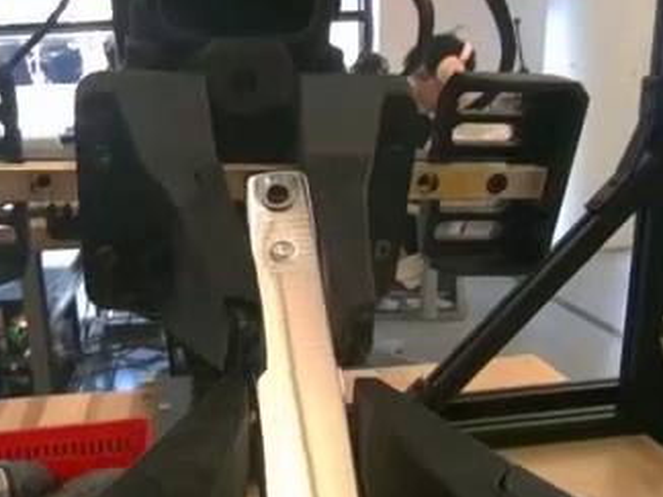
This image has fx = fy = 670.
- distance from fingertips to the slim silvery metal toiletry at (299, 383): 12 millimeters
